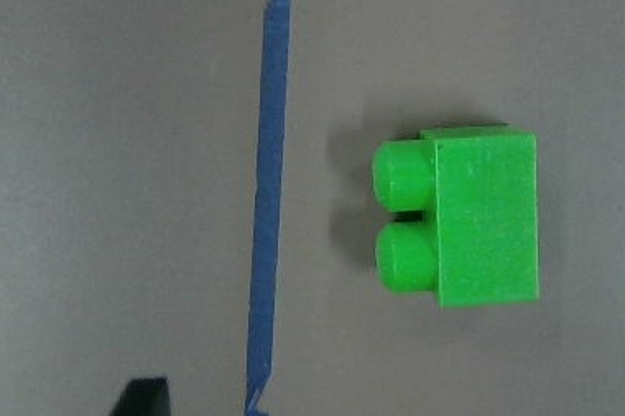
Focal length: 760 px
Along the gripper's own axes, the green block is offset from the fingertips by 32 mm right, 22 mm up and 119 mm forward.
